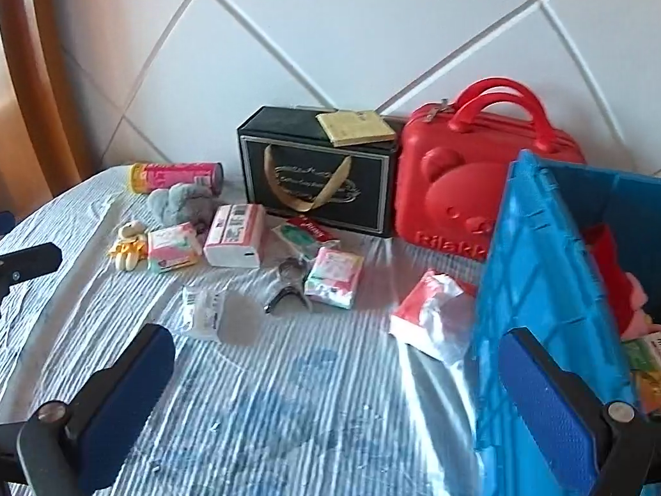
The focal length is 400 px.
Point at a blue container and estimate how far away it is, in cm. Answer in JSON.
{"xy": [654, 217], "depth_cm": 35.5}
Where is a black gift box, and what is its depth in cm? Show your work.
Position in the image: (303, 156)
Edges: (240, 151), (394, 181)
Size in the image = sqrt((394 - 240)**2 + (181 - 151)**2) = 157 px
True size ~ 27.8 cm
Distance from the camera = focal length * true size / size in the image = 400 * 27.8 / 157 = 70.8 cm
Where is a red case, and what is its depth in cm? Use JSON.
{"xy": [459, 151], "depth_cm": 53.6}
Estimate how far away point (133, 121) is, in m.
0.882
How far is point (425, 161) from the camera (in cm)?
56.1
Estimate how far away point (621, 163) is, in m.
0.610
